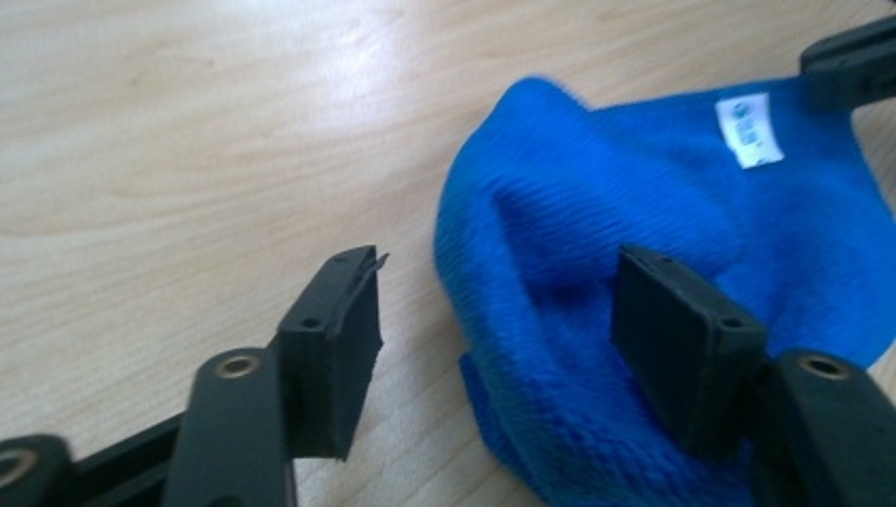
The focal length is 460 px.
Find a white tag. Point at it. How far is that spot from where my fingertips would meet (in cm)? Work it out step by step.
Where the fingertips would meet: pixel (487, 284), depth ≈ 11.4 cm
White tag: pixel (742, 110), depth ≈ 21.1 cm
Ahead = object depth - fingertip depth = 21.1 - 11.4 = 9.7 cm
Right of the fingertips ≈ 12.7 cm
Down from the fingertips ≈ -7.4 cm
Total distance = √(ahead² + right² + down²) = √(9.7² + 12.7² + (-7.4)²) = 17.6 cm
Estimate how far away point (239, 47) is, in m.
0.201
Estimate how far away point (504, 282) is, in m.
0.097
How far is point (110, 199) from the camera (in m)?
0.149
